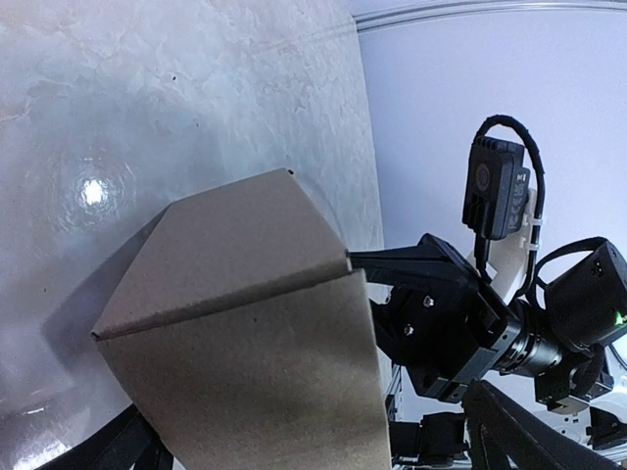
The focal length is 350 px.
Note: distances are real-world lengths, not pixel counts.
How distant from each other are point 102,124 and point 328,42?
375 mm

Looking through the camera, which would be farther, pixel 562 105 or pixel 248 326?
pixel 562 105

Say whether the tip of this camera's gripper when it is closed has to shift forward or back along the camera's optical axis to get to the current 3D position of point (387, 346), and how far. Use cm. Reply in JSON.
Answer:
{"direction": "forward", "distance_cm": 8.6}

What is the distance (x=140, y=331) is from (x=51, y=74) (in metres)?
0.110

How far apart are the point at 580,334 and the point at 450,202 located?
0.478 m

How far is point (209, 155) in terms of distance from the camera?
0.189m

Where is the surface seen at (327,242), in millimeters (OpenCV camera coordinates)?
(3, 1, 77)

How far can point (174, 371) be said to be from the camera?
67 millimetres

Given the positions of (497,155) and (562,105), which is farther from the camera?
(562,105)

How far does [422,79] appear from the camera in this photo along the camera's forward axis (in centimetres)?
62.1

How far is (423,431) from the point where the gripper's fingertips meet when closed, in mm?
478

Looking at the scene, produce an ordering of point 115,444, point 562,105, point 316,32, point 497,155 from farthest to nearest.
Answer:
1. point 562,105
2. point 316,32
3. point 497,155
4. point 115,444

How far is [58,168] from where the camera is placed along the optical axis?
103 mm

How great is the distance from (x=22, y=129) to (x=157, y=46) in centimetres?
8.9

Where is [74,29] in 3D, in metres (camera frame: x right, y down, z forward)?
(-0.101, -0.087, 0.103)

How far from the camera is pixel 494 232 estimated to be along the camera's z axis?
0.549ft

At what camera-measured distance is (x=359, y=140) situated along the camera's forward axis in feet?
1.669

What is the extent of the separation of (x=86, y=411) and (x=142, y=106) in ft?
0.448

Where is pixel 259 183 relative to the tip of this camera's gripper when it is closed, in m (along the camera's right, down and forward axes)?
(-0.025, -0.073, 0.054)

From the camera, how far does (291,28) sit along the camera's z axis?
30.8 centimetres

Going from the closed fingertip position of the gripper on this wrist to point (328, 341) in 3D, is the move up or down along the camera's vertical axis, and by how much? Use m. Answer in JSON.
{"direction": "up", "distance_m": 0.028}

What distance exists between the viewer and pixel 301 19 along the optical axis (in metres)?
0.332

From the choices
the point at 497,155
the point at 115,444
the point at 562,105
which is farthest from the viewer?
the point at 562,105

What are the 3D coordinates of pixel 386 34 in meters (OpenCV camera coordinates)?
(0.152, -0.424, 0.636)

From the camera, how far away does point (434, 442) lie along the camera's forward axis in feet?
1.450

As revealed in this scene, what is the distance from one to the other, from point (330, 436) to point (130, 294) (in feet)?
0.208

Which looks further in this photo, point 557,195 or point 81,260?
point 557,195
